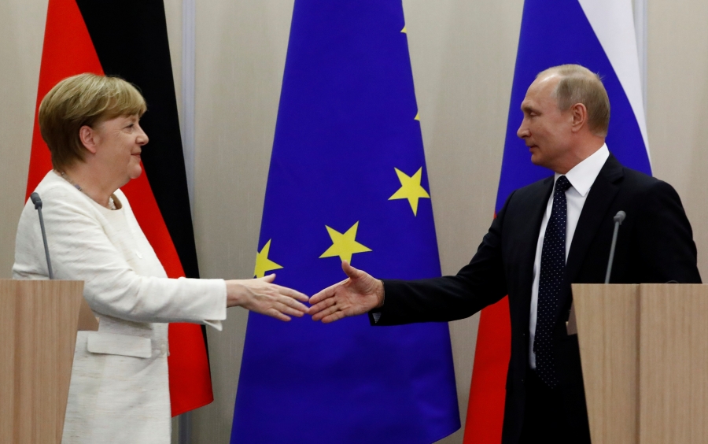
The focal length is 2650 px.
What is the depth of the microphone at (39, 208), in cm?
557.4
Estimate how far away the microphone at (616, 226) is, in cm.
553.8
